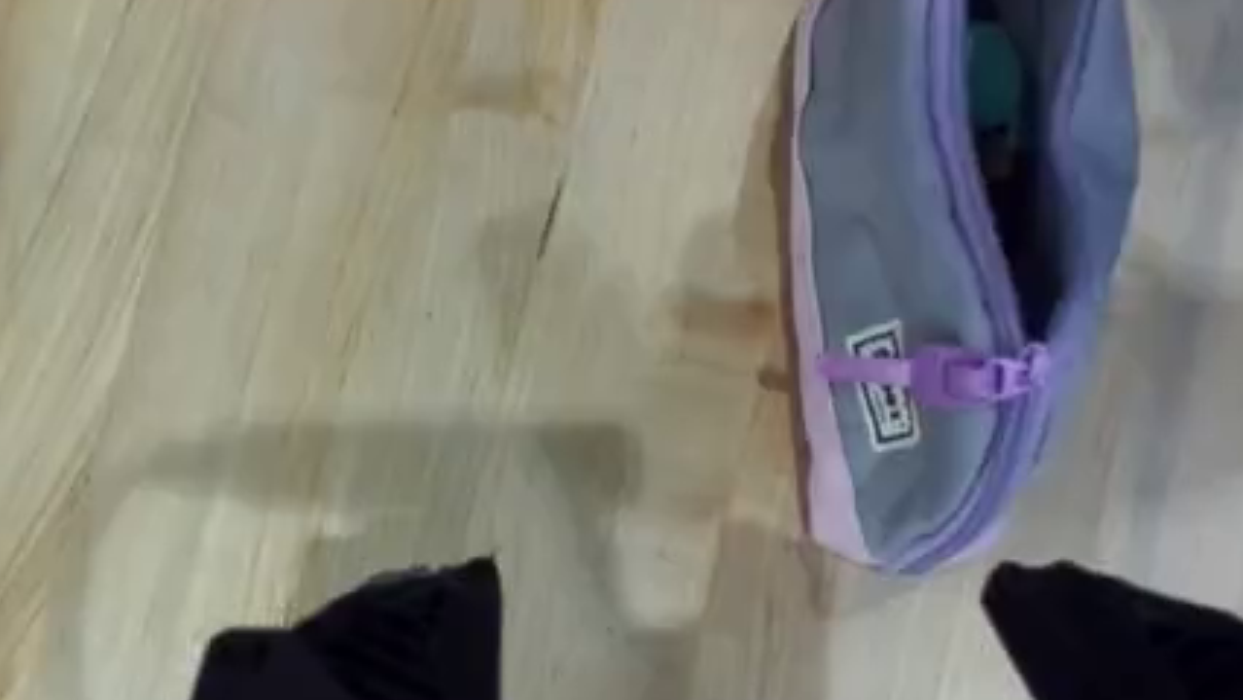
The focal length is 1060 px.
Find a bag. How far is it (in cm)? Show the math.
Pixel: (964, 88)
Endpoints: (792, 272), (1110, 272)
Span in the image = 1110 − 792 = 318 px
Real span ≈ 10.0 cm
Distance from the camera = focal length × real span ÷ span in the image = 1060 × 10.0 ÷ 318 = 33.3 cm
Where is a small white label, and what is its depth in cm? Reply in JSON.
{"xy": [894, 421], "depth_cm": 33.1}
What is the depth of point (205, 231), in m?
0.389
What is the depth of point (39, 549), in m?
0.380
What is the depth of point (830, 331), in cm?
35.3
